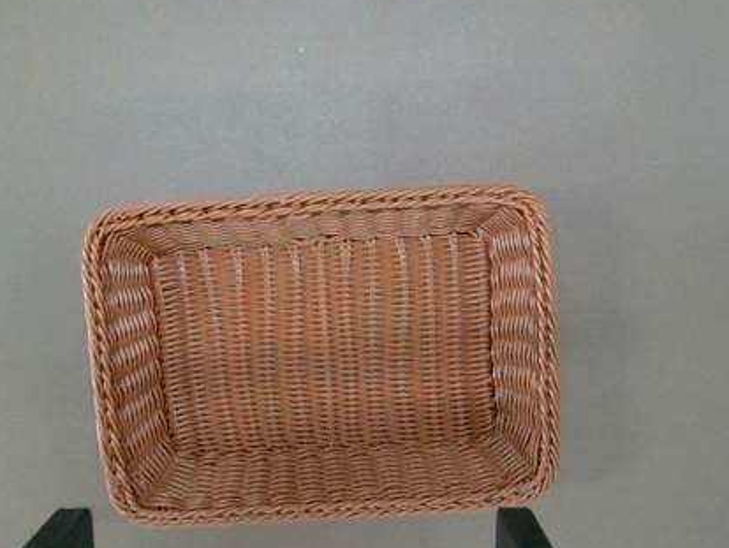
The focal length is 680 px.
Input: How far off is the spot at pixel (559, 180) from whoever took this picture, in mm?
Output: I'd estimate 558 mm.
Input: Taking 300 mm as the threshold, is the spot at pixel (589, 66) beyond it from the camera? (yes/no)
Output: yes
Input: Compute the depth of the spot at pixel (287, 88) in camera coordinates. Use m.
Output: Somewhere near 0.540 m.
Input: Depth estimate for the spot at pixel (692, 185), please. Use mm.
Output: It's roughly 562 mm from the lens.
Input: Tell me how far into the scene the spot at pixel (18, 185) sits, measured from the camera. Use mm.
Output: It's about 541 mm away.
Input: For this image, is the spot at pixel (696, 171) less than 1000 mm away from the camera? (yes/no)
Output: yes
